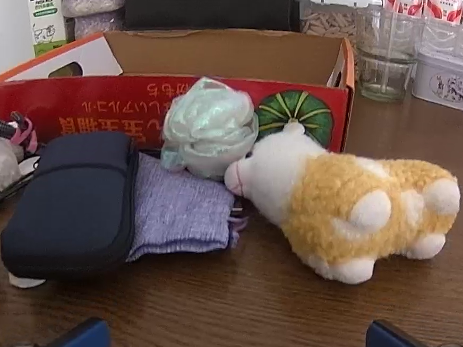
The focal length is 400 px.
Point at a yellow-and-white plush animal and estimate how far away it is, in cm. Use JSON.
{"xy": [345, 213], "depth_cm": 17.0}
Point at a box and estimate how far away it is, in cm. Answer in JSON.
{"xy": [171, 59], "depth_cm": 47.9}
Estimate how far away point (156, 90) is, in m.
0.27
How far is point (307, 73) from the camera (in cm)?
45.2
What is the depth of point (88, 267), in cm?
17.5
